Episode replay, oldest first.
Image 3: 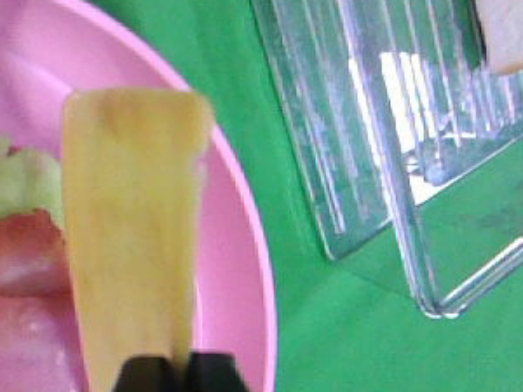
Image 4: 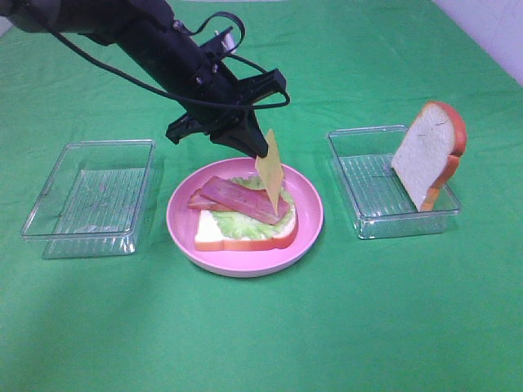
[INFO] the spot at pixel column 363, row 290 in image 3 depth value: 31.3 centimeters
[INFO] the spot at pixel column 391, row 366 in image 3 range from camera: 32.8 centimeters
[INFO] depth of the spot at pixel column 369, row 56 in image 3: 23.6 centimeters
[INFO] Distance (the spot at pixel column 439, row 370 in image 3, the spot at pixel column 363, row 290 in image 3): 5.8 centimeters
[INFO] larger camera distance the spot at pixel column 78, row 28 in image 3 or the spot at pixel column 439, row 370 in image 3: the spot at pixel column 439, row 370 in image 3
